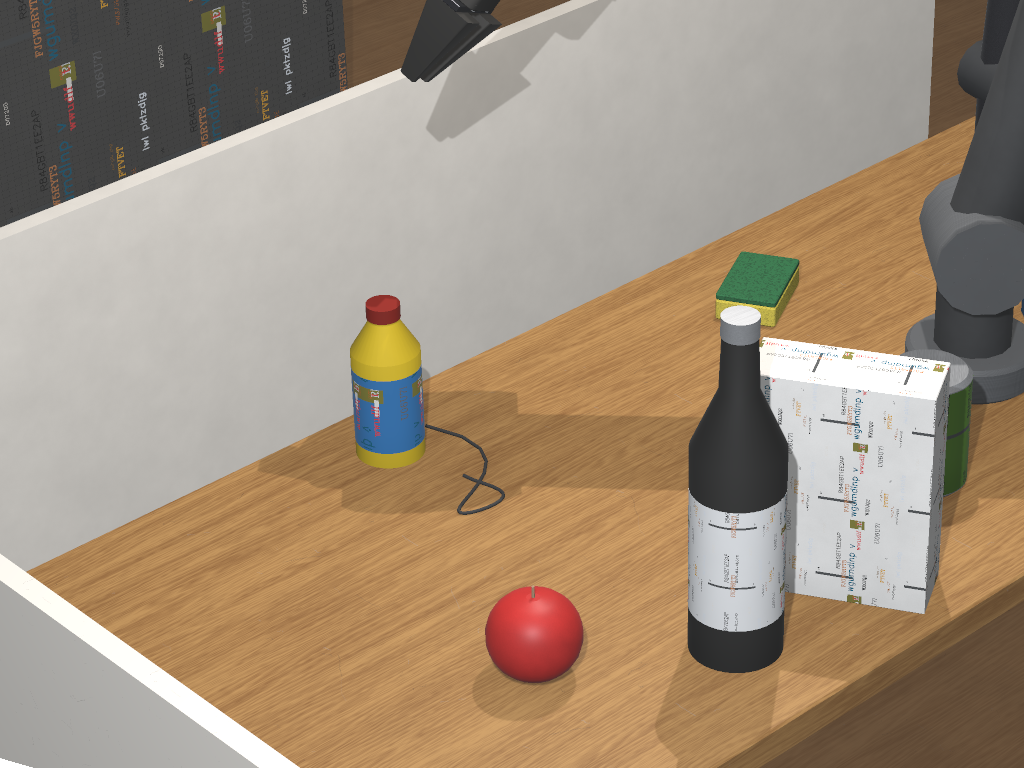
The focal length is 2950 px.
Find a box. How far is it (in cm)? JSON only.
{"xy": [860, 470], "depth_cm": 232.2}
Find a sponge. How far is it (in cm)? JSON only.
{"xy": [759, 285], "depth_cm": 278.8}
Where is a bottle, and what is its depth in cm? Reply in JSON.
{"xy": [387, 388], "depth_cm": 253.9}
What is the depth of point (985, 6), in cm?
525.6
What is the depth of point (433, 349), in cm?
312.3
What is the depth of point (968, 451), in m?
2.53
